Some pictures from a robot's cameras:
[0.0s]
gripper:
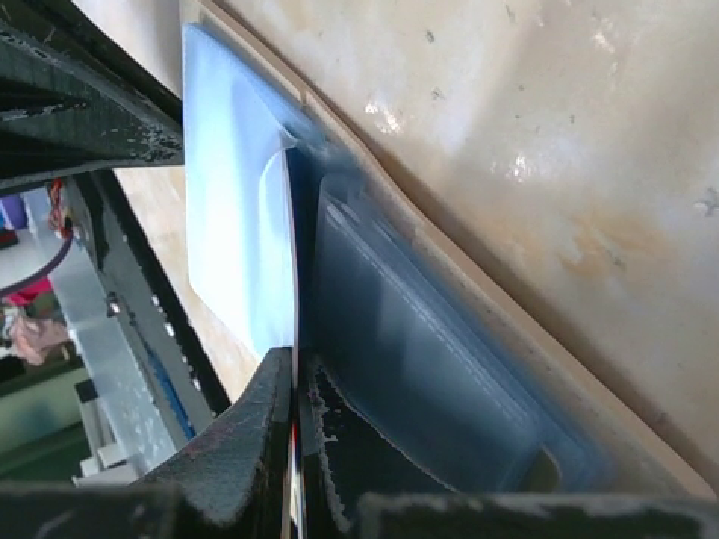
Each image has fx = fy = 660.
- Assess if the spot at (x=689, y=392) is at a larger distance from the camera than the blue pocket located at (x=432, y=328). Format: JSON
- {"estimate": false}
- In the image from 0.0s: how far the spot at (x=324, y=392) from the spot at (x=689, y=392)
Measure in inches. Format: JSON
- {"estimate_in": 2}
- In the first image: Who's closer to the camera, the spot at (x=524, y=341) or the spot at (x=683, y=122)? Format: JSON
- {"estimate": "spot at (x=683, y=122)"}
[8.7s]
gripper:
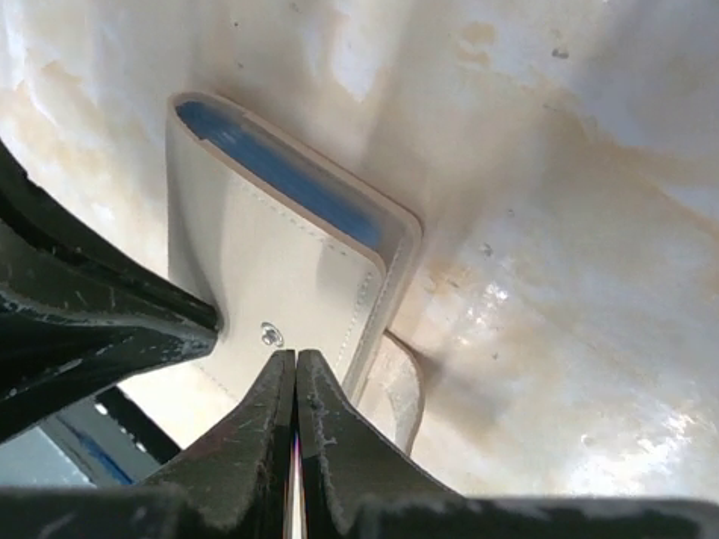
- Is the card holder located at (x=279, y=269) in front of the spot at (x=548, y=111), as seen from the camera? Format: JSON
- {"estimate": false}
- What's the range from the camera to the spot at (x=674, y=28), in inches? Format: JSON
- {"estimate_in": 4}
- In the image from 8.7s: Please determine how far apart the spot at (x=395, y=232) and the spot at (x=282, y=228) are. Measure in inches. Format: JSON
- {"estimate_in": 1}
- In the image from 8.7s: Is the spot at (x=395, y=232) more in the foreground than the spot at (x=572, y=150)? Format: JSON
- {"estimate": false}
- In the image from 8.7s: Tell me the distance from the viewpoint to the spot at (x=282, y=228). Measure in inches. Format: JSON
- {"estimate_in": 6}
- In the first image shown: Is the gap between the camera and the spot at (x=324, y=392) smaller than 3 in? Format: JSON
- {"estimate": false}
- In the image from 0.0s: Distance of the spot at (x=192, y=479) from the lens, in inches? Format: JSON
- {"estimate_in": 3}
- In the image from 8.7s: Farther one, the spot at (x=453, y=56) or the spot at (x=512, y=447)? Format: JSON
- {"estimate": "spot at (x=512, y=447)"}
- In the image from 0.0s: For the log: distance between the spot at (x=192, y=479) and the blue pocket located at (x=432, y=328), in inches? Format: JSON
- {"estimate_in": 2}
